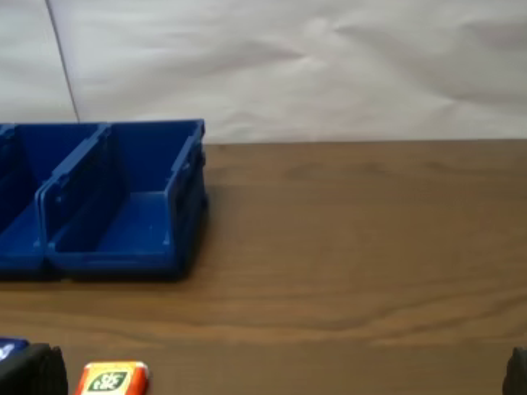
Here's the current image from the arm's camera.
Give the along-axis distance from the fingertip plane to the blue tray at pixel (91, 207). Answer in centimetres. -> 28.6 cm.
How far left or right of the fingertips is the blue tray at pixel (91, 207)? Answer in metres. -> 0.178 m left.
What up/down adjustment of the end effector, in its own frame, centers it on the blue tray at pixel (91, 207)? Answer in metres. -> 0.124 m down.
